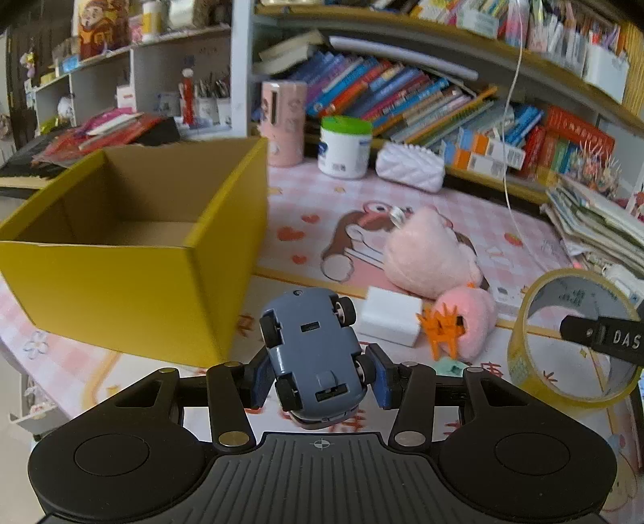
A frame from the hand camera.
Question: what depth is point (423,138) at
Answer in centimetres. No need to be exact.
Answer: I'd estimate 57 cm.

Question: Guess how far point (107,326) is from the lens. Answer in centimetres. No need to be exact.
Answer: Around 19 cm.

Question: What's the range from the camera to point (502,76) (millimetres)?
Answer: Depth: 474 mm.

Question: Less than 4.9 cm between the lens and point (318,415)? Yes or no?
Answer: No

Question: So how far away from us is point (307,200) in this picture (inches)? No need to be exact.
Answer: It's roughly 17 in from the lens.

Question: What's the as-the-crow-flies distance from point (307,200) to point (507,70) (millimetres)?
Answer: 565 mm

